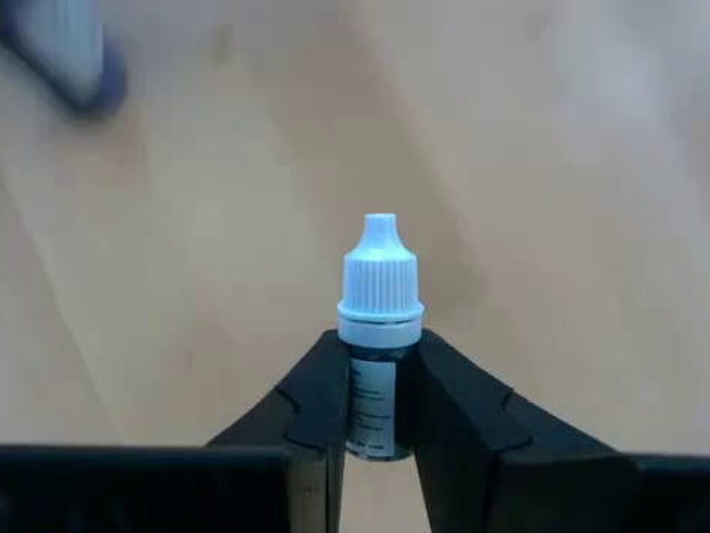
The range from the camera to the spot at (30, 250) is 15.2 centimeters.
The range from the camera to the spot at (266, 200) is 16.5 centimeters.
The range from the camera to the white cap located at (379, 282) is 9.4 centimeters.
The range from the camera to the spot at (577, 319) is 17.6 centimeters.
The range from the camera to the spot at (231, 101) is 16.6 centimeters.
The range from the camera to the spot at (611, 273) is 17.9 centimeters.
